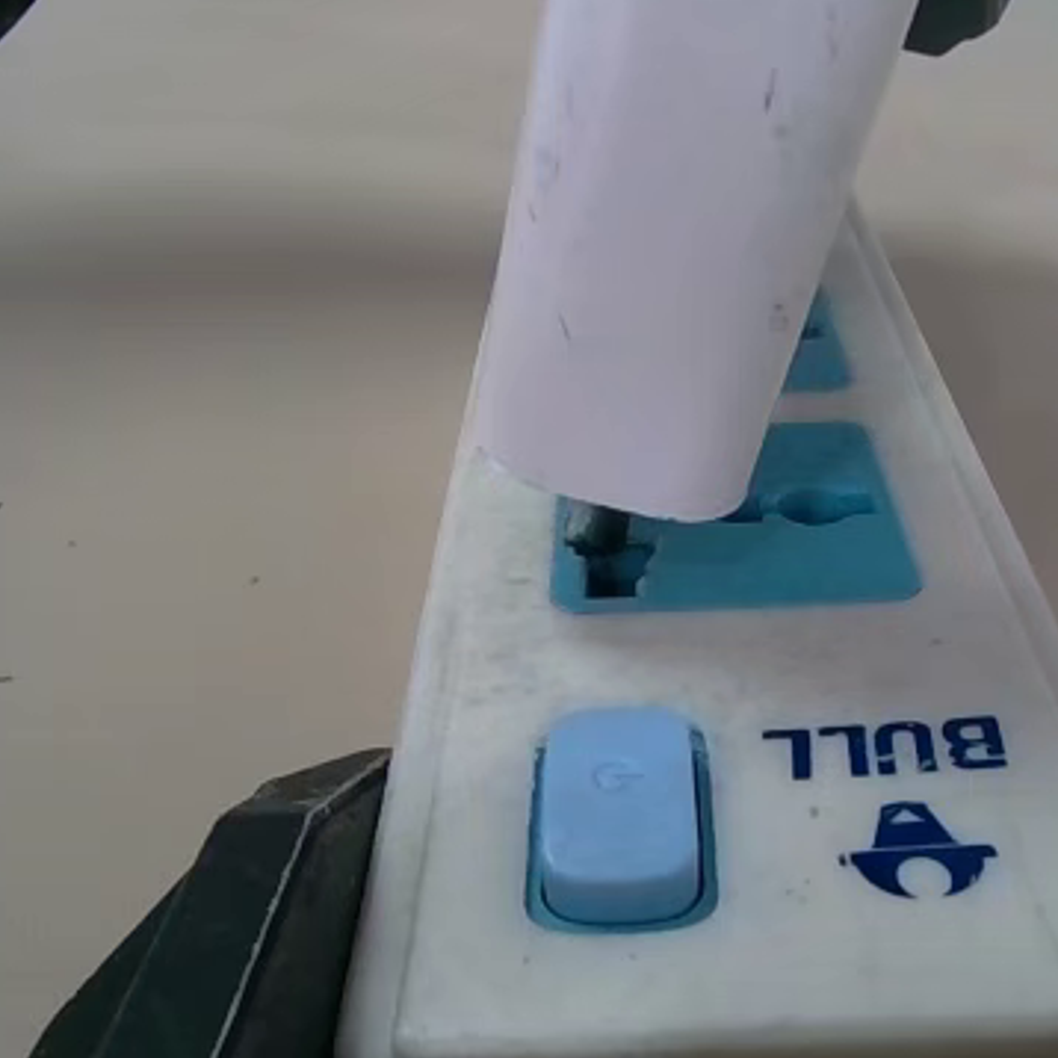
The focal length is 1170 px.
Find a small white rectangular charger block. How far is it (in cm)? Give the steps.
Location: (669, 223)
Endpoints: (511, 197), (829, 253)
Size in pixels = √((829 - 511)² + (253 - 197)²) = 323 px
Real size ≈ 2.2 cm
Distance from the camera = focal length · real size / size in pixels = 1170 · 2.2 / 323 = 8.0 cm
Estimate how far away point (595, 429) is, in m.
0.085
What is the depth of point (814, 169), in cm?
7.6
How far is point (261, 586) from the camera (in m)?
0.168
